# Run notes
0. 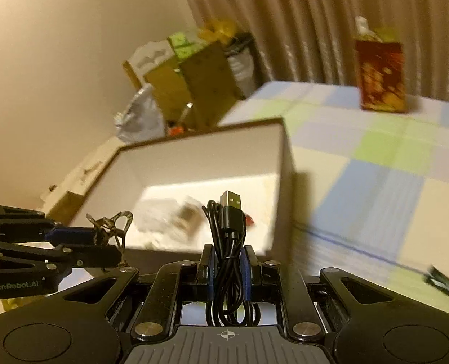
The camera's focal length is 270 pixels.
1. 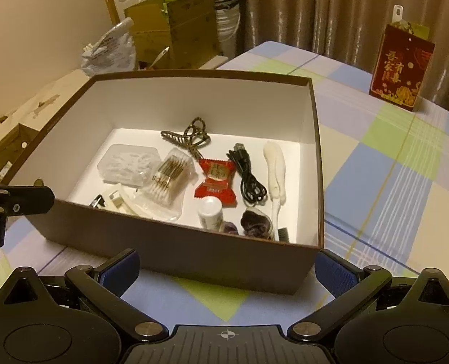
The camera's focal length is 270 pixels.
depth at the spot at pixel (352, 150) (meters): 0.39
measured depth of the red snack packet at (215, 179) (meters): 0.33
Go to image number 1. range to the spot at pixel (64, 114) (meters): 0.33
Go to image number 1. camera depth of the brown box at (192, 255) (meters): 0.22
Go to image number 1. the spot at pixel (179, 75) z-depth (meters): 0.36
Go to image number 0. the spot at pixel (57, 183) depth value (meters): 1.52
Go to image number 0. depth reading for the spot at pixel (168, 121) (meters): 1.36
